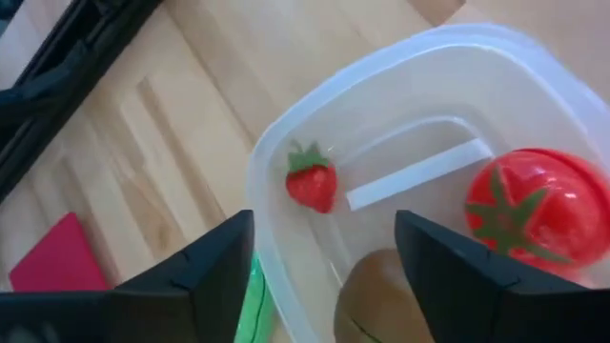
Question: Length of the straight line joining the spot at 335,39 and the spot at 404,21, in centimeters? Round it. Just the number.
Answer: 5

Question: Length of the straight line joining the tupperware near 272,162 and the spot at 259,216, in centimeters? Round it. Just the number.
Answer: 3

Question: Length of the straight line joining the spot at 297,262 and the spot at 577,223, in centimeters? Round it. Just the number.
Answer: 14

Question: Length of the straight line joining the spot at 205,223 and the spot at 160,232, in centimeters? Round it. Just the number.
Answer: 5

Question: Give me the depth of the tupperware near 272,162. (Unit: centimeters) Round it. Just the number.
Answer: 19

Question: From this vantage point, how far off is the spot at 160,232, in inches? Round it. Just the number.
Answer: 11

